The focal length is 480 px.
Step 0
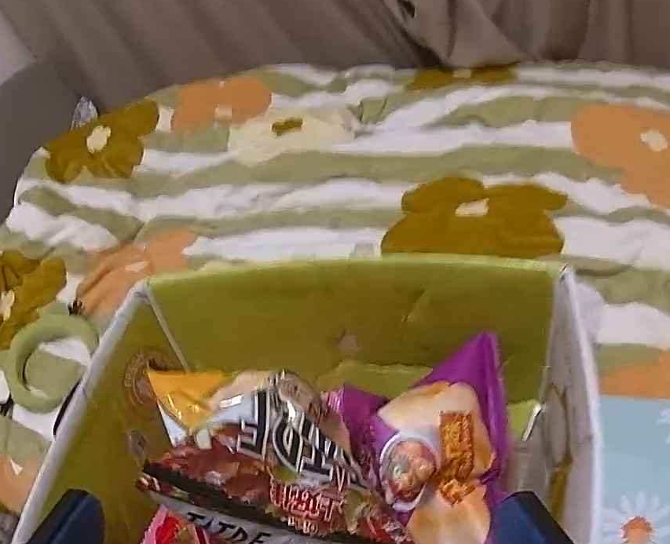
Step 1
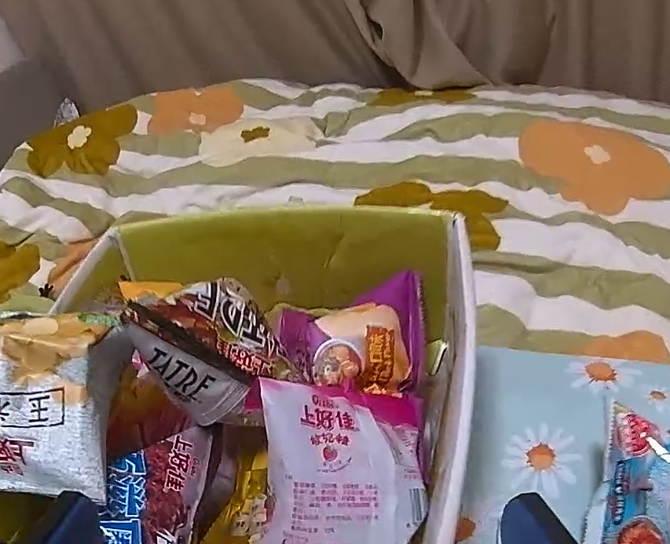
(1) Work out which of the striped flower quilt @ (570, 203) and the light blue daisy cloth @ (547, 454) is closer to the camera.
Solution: light blue daisy cloth
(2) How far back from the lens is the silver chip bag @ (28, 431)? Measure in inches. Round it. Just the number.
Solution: 7
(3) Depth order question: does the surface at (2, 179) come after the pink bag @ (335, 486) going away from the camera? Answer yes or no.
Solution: yes
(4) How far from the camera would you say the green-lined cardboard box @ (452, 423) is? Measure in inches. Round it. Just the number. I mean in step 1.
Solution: 7
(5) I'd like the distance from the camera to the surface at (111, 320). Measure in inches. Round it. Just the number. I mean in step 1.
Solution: 9
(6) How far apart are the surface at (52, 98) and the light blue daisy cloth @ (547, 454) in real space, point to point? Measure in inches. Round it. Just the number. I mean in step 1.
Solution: 64
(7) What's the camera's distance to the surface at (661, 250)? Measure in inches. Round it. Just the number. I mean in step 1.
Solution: 25
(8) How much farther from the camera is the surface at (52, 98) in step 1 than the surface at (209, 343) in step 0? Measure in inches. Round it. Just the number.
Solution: 39
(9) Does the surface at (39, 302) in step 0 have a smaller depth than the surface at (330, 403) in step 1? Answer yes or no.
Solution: no
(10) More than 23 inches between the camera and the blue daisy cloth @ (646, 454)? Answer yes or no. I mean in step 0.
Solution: no
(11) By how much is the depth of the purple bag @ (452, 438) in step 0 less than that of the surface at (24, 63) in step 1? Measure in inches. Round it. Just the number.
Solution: 39
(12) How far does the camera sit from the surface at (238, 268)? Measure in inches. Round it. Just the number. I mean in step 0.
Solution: 11
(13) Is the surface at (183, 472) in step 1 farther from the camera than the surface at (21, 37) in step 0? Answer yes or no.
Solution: no
